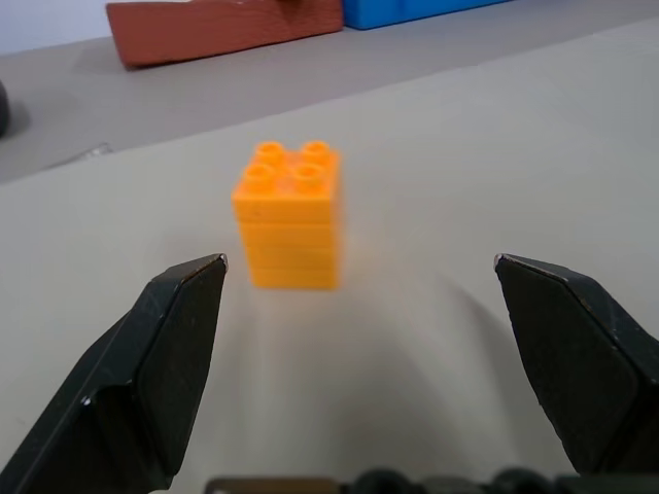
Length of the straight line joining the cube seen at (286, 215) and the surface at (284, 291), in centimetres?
roughly 3.1 centimetres
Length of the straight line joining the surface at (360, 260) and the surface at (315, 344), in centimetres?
roughly 3.9 centimetres
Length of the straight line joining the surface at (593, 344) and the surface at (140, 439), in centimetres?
roughly 7.5 centimetres
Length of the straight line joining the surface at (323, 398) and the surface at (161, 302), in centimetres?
roughly 5.4 centimetres
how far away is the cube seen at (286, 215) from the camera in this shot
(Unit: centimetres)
roughly 11.9 centimetres
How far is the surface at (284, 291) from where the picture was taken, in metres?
roughly 0.138 metres
